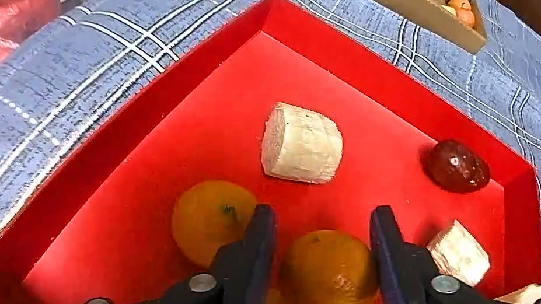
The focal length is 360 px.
Edge to edge, how wide is the dark red date located at <459, 166>? Tell me briefly. Answer: 31 mm, roughly.
Can you measure the red tray located at <191, 120> to the dark red date located at <459, 166>? Answer in a sentence. Answer: They're about 158 mm apart.
I'm trying to figure out if the red tray located at <191, 120> or the dark red date located at <459, 166> is closer to the camera. Which? Answer in a sentence. Answer: The red tray is closer to the camera.
